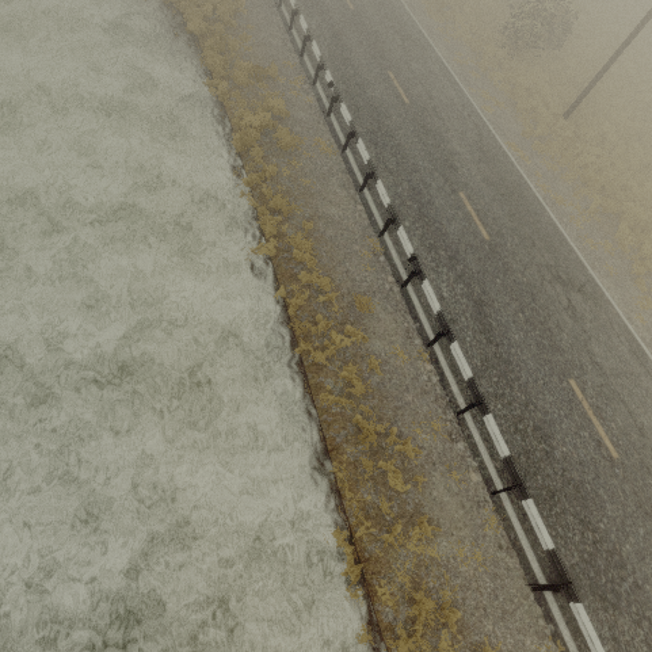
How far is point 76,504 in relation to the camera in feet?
28.9

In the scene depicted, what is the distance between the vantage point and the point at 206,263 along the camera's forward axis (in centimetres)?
1254

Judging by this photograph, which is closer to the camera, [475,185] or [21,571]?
[21,571]

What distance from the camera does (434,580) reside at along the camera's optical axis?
941 centimetres

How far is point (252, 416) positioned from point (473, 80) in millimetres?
19673

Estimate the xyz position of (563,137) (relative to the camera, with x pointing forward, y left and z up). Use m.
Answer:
(20.31, -10.77, 8.63)

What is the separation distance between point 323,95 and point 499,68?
11.3 metres

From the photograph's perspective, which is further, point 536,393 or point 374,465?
point 536,393

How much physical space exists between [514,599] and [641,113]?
25.1 metres

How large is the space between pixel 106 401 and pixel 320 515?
562cm

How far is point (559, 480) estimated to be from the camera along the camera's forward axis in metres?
11.1

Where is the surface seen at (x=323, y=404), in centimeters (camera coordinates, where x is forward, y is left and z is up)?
(1085, 10, -195)

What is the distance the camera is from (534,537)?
33.7 ft

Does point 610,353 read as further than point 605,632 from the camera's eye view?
Yes

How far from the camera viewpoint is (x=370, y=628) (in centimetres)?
891

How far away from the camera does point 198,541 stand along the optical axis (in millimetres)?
9077

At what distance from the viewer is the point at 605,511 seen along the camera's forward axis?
36.0 ft

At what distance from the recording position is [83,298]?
1108 centimetres

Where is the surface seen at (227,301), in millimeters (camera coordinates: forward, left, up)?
(12082, 2818, 700)

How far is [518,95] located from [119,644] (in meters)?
24.7

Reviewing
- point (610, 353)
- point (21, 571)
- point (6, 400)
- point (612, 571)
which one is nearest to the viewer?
point (21, 571)

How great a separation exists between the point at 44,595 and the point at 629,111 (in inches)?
1195

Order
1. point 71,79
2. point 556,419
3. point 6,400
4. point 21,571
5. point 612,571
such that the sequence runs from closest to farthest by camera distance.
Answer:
point 21,571, point 6,400, point 612,571, point 556,419, point 71,79
